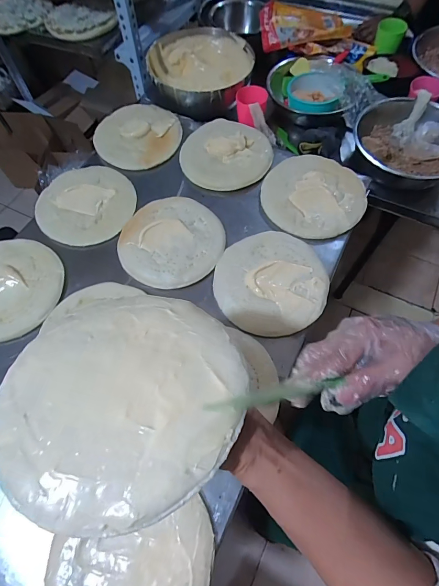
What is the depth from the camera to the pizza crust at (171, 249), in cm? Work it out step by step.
Edge pixels: (117, 243), (226, 243)
Actual size parallel to the image plane ~ 21.0 cm
Apparent size = 226 - 117 = 109 px
Focal length ~ 320 px
Distance from the camera = focal length * actual size / apparent size = 320 * 21.0 / 109 = 61.7 cm
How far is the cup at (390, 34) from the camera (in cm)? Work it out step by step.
Edge pixels: (390, 17), (390, 55)
Actual size parallel to the image plane ~ 10.4 cm
Apparent size = 55 - 17 = 38 px
Distance from the camera = focal length * actual size / apparent size = 320 * 10.4 / 38 = 87.6 cm
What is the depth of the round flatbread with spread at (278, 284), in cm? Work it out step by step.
Edge pixels: (212, 284), (329, 284)
Actual size parallel to the image plane ~ 21.0 cm
Apparent size = 329 - 212 = 117 px
Distance from the camera = focal length * actual size / apparent size = 320 * 21.0 / 117 = 57.4 cm
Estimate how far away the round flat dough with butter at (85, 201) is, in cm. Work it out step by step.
Edge pixels: (35, 205), (136, 205)
Actual size parallel to the image plane ~ 21.2 cm
Apparent size = 136 - 35 = 101 px
Distance from the camera = focal length * actual size / apparent size = 320 * 21.2 / 101 = 67.2 cm
